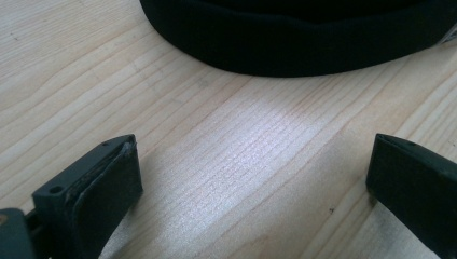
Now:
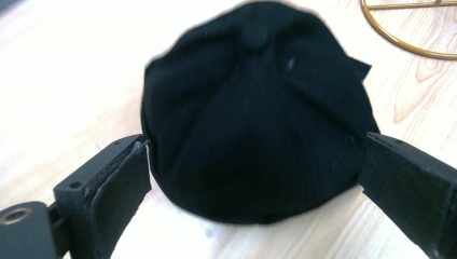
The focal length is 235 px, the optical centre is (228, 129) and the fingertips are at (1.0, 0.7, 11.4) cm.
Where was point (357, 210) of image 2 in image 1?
[449, 78]
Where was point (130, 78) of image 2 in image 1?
out of view
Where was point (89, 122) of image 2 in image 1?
out of view
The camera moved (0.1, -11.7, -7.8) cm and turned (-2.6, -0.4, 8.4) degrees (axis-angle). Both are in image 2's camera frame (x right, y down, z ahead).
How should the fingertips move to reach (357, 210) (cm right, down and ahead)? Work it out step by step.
Same point in image 1: (449, 78)
Lens distortion: small
Corrected for the turn = (449, 78) rotated by (2.6, 0.4, -8.4) degrees = (444, 34)
Disparity in y = 34 - 210 = -176 px
Pixels from centre = 34 - 129 = -95 px
Depth = (focal length * move down - pixels from centre * move ahead) / disparity = (235 * (-11.7) - (-95) * (-7.8)) / (-176) = (-2749.5 - 741) / (-176) = -3490.5 / (-176) = 19.8 cm
Right of the camera ~ 11.0 cm
Down from the camera ~ 6.9 cm
Offset = (right, down, depth) - fingertips = (11.0, 6.9, 19.8) - (1.0, 0.7, 11.4) = (10.0, 6.2, 8.4) cm
Would the fingertips close on that exact spot? no
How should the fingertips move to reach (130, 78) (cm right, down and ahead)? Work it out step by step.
Same point in image 1: out of view, so can't triangulate
Depth by eye ~ 27.2 cm
Right of the camera = (x - centre x) * depth / focal length = (130 - 228) * 27.2 / 235 = -11.3 cm
Down from the camera = (y - centre y) * depth / focal length = (78 - 129) * 27.2 / 235 = -5.9 cm
Offset = (right, down, depth) - fingertips = (-11.3, -5.9, 27.2) - (1.0, 0.7, 11.4) = (-12.3, -6.6, 15.8) cm
Would the fingertips close on that exact spot? no
